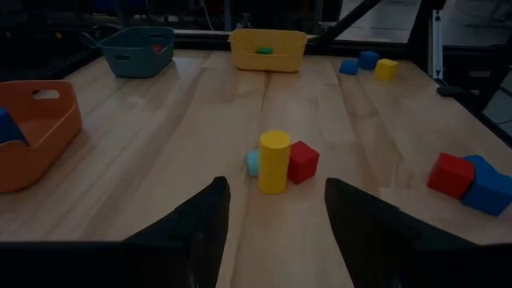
Right now, the yellow cylinder at (274, 161) is 0.127 m from the gripper tips.
With respect to the gripper tips, the lateral displacement of the red cube at (303, 161) is 0.035 m to the right.
The forward offset of the red cube at (303, 161) from the gripper's fingertips along the gripper's axis is 0.142 m.
